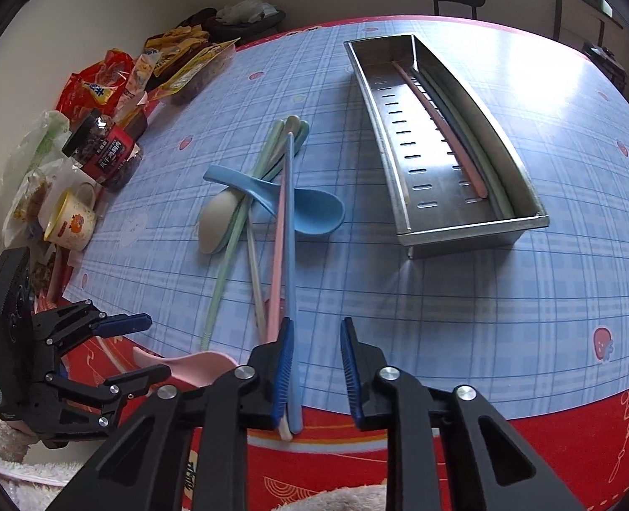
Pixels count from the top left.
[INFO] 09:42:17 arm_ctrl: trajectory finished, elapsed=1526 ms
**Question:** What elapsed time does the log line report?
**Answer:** 1526 ms

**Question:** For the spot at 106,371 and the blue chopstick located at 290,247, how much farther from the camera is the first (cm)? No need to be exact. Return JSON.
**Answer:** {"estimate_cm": 4}

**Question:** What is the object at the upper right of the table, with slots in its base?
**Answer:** A metal cutlery tray

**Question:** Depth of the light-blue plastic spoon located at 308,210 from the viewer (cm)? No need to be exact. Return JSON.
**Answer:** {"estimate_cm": 19}

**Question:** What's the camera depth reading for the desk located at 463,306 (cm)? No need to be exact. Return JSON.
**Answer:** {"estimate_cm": 14}

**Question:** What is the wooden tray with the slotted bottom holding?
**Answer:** The slotted tray is metal, not wooden, and it holds a few chopsticks.

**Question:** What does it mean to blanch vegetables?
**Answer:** Boil briefly, then cool in ice water

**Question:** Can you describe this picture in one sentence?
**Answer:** Black robot grippers reach toward a pile of pastel spoons and chopsticks on a table with a blue checked cover, beside a metal tray and some food packages.

